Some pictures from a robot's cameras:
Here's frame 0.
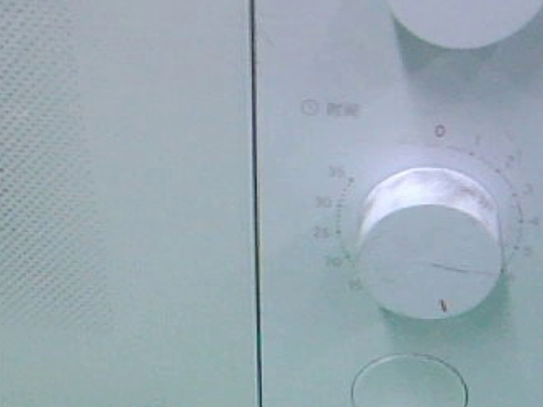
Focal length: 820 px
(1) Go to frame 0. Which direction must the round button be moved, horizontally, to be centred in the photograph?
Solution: Left.
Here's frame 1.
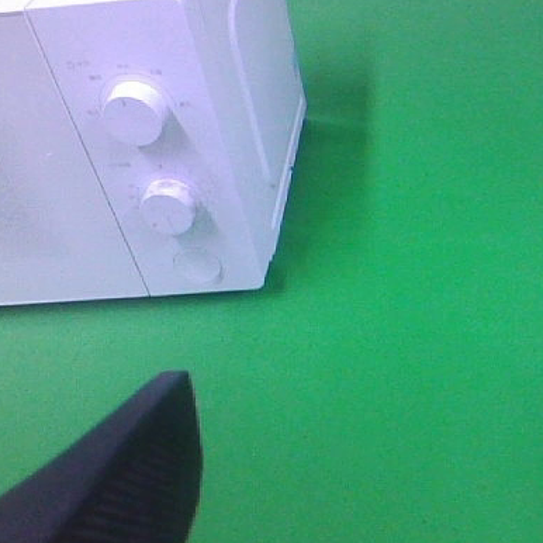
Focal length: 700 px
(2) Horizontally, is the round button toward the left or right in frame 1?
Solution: Left.
